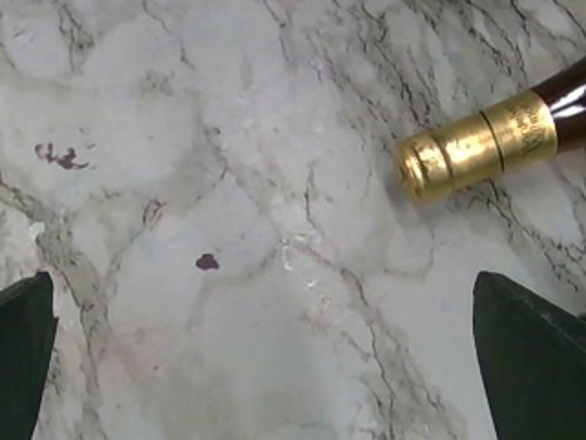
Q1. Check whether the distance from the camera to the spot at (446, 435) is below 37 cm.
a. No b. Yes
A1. b

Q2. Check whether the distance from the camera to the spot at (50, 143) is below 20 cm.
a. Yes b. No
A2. b

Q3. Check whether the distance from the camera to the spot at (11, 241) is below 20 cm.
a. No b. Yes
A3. a

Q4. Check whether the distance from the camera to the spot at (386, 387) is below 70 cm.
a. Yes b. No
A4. a

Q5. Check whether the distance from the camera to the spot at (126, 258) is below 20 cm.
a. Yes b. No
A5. b

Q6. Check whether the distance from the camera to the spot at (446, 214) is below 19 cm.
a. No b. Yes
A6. a

